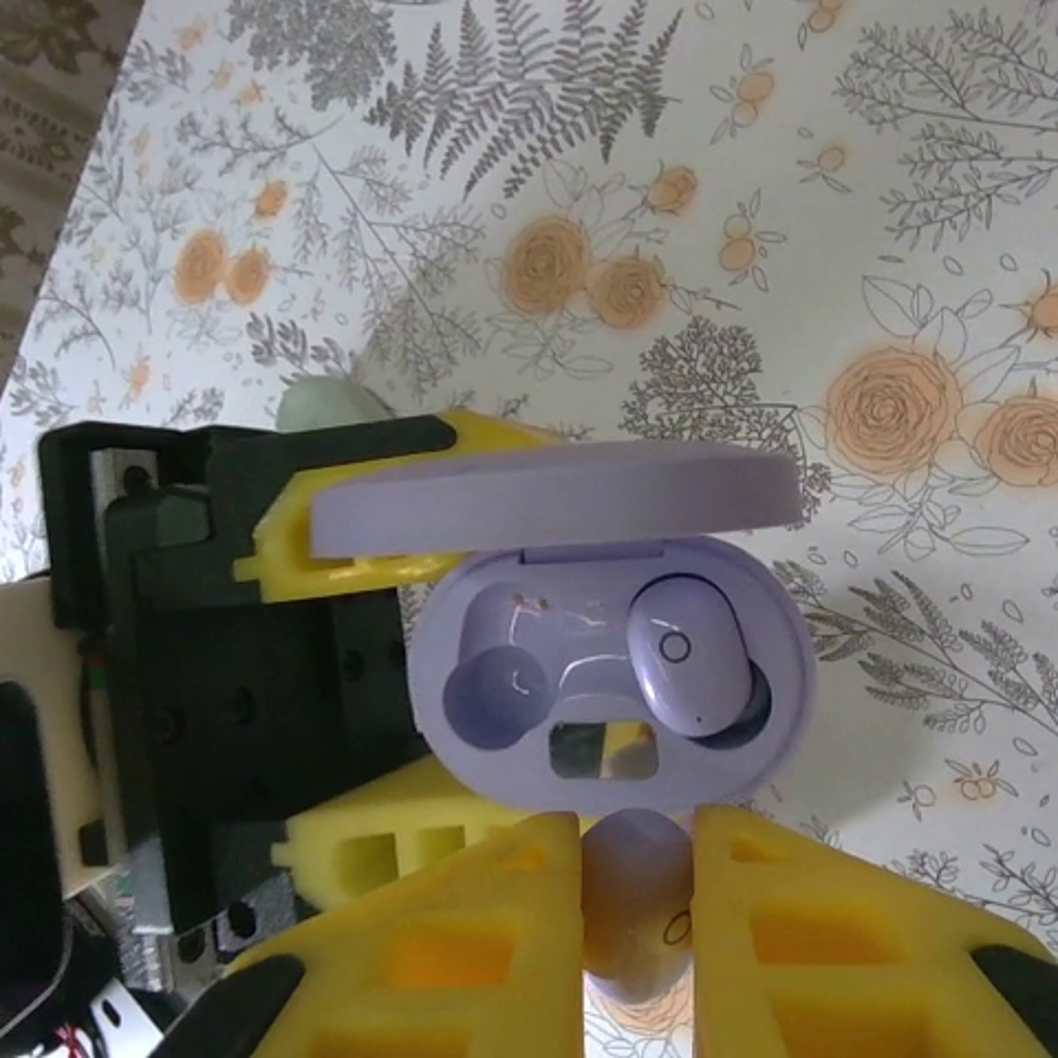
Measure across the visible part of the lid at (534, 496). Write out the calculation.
Physical size ≈ 5.5 cm
Edges: (312, 511), (798, 480)
Size in pixels = √((798 - 312)² + (511 - 480)²) = 487 px
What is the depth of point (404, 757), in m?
0.180
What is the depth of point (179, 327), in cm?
44.1
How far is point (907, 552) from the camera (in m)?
0.255
